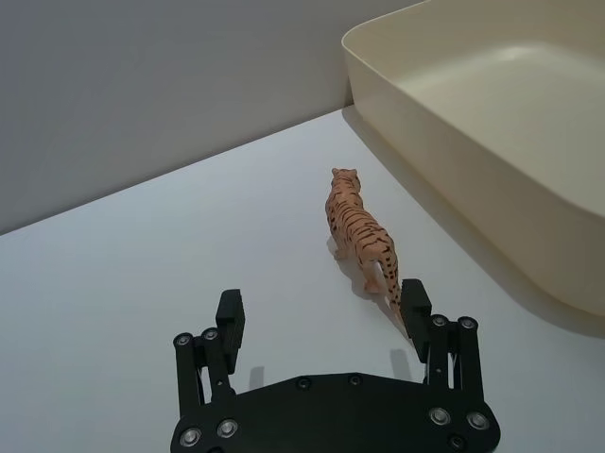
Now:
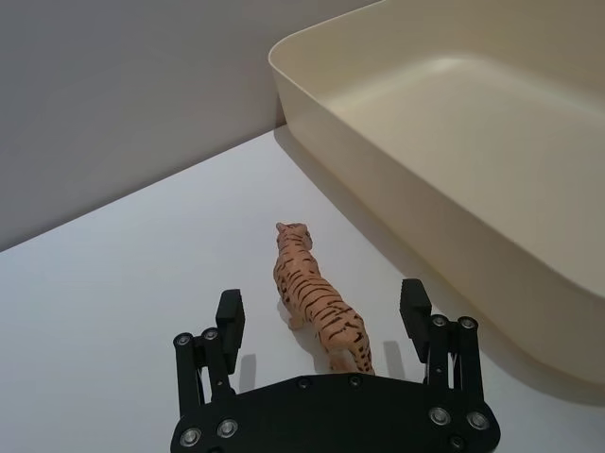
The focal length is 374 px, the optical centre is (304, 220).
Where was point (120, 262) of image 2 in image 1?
[205, 203]
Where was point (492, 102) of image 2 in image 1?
[558, 87]
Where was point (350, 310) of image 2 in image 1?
[383, 230]
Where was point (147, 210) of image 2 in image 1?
[230, 167]
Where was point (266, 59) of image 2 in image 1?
[339, 43]
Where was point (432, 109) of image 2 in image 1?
[495, 92]
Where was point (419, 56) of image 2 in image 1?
[488, 44]
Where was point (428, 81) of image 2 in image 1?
[496, 69]
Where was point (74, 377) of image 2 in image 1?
[164, 278]
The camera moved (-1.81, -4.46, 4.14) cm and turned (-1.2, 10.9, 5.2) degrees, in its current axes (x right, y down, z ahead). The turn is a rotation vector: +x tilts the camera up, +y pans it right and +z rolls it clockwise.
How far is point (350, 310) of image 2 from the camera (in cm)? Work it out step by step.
Match in image 1: (383, 230)
Lens distortion: small
Corrected for the turn = (383, 230) rotated by (1.2, -10.9, -5.2) degrees = (311, 218)
Shift in y = 218 - 310 = -92 px
Pixels from centre = 218 - 220 = -2 px
Depth = (focal length * move down - pixels from centre * move ahead) / shift = (374 * (-4.46) - (-2) * 4.14) / (-92) = (-1668.04 - (-8.28)) / (-92) = -1659.76 / (-92) = 18.0 cm
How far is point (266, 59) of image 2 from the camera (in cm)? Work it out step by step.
Match in image 1: (339, 43)
Lens distortion: small
Corrected for the turn = (339, 43) rotated by (1.2, -10.9, -5.2) degrees = (251, 33)
Shift in y = 33 - 59 = -26 px
Pixels from centre = 33 - 220 = -187 px
Depth = (focal length * move down - pixels from centre * move ahead) / shift = (374 * (-4.46) - (-187) * 4.14) / (-26) = (-1668.04 - (-774.18)) / (-26) = -893.86 / (-26) = 34.4 cm
